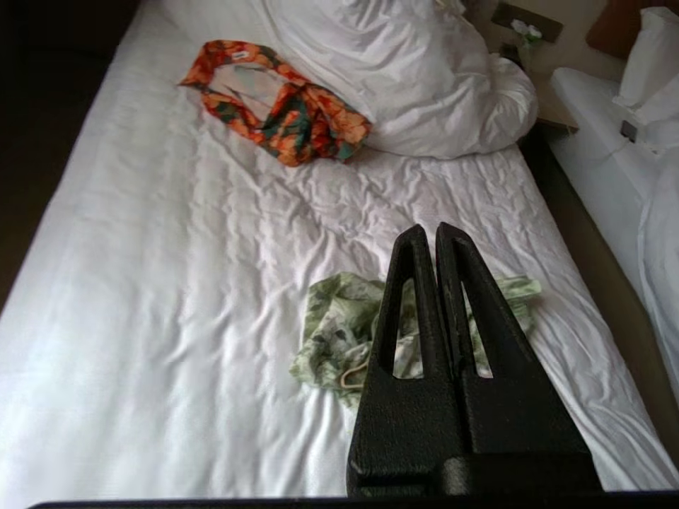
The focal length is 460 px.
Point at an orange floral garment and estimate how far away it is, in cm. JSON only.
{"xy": [310, 128], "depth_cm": 103.3}
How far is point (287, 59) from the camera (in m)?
1.124
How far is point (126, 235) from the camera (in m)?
0.782
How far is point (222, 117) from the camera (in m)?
1.044
